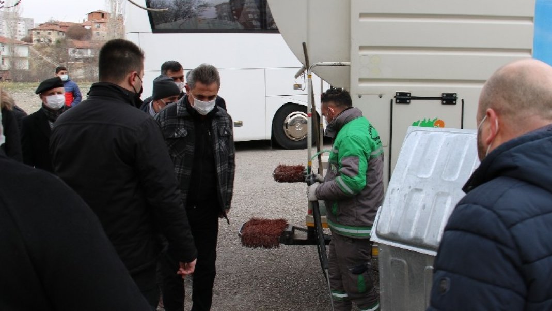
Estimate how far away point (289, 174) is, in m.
4.824
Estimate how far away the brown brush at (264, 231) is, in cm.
416.8
